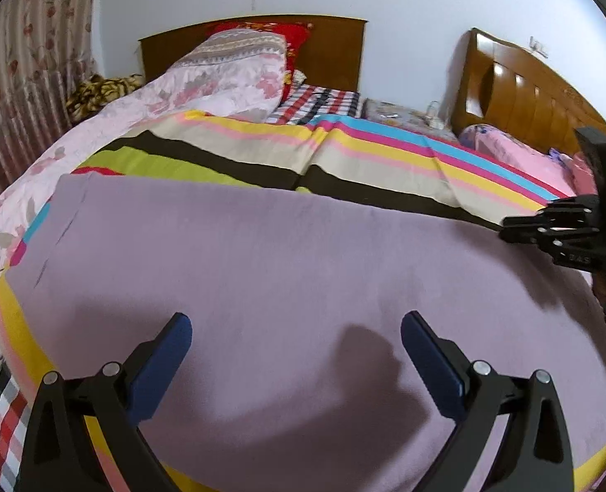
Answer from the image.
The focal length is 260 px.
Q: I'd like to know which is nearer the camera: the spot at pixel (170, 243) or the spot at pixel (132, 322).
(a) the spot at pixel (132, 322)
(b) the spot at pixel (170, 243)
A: a
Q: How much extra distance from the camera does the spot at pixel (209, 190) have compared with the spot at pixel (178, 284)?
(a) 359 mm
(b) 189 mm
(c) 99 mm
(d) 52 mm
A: d
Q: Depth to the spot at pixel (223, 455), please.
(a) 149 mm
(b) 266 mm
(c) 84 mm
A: c
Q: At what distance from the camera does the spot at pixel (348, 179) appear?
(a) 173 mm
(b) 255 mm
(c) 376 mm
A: b
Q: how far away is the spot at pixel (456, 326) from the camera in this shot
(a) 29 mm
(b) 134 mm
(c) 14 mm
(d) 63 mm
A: b
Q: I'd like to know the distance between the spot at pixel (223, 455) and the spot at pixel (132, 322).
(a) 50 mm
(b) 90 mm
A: b
